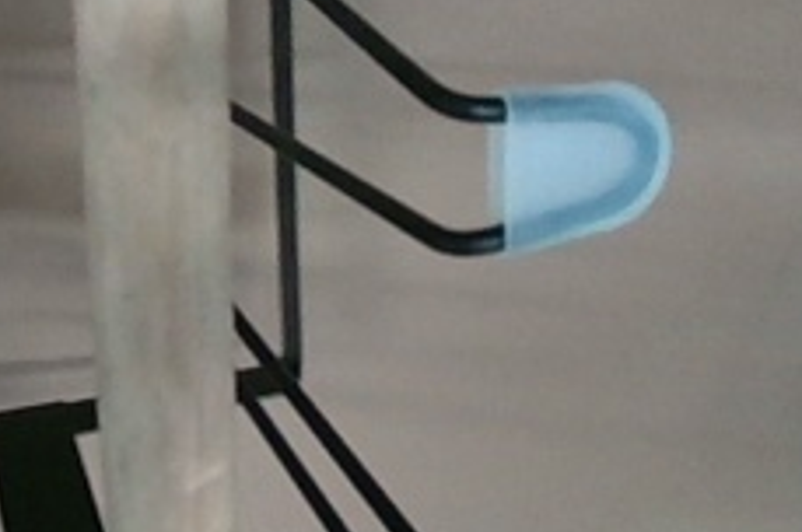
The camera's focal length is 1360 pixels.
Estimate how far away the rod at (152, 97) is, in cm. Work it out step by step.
Real size ≈ 1.3 cm
Endpoints: (79, 99), (229, 95)
Apparent size = √((229 - 79)² + (99 - 95)²) = 150 px
Depth = focal length × real size / apparent size = 1360 × 1.3 / 150 = 11.8 cm
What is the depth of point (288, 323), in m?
0.36
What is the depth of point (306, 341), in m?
0.37
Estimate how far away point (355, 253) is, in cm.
35.8
